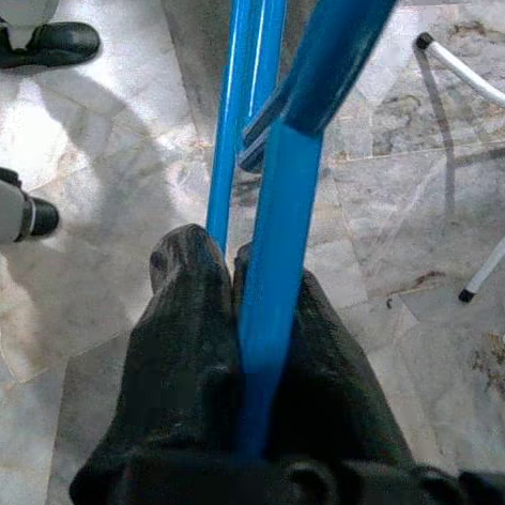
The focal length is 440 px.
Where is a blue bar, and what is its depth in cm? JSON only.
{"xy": [293, 152], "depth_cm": 5.9}
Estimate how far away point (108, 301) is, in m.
0.707
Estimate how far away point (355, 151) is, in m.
0.817
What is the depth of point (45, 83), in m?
0.700
